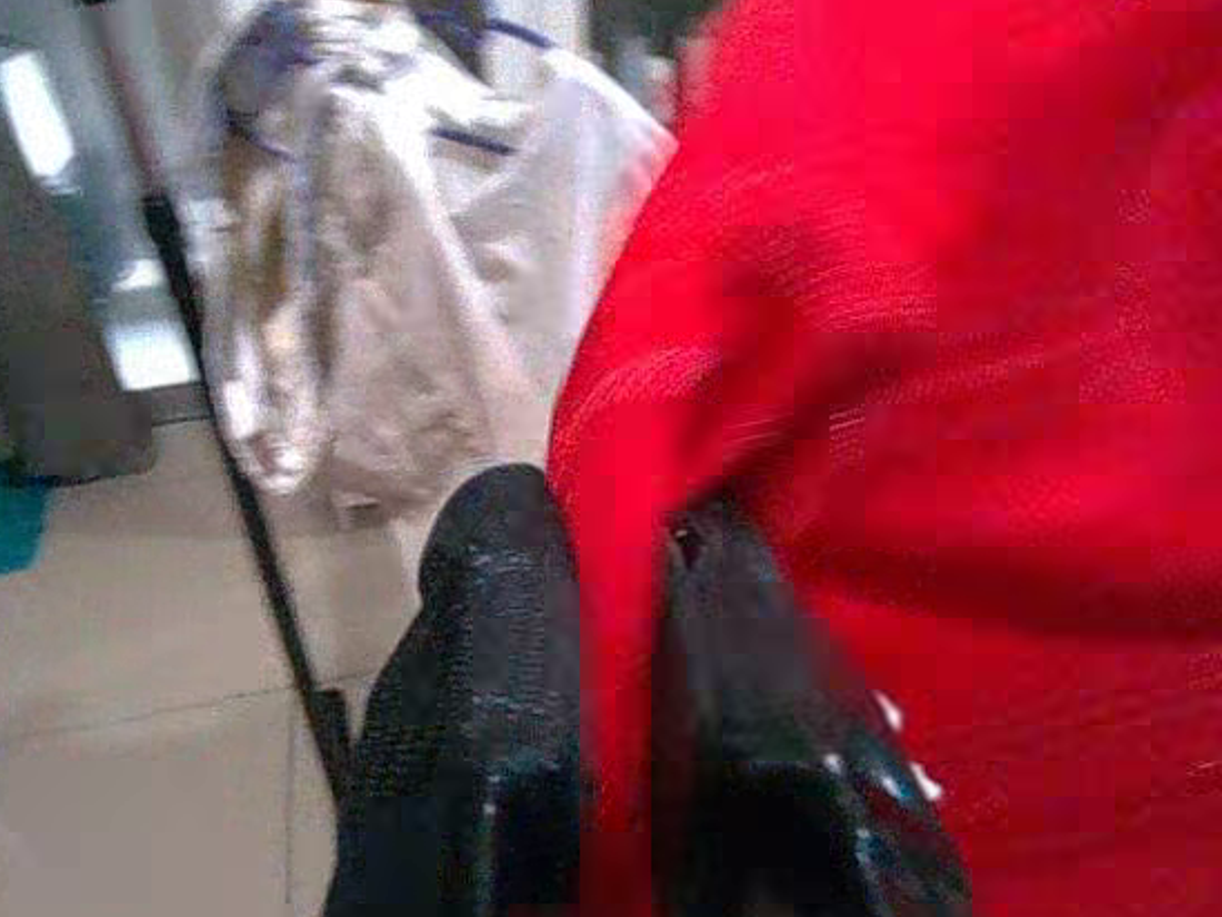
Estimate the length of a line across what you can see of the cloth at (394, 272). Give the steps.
True size ~ 31.3 cm
Edge pixels: (311, 478), (473, 79)
Apparent size = sqrt((473 - 311)**2 + (478 - 79)**2) = 431 px
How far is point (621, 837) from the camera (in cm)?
6.9
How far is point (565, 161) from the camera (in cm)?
60.6
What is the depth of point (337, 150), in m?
0.542
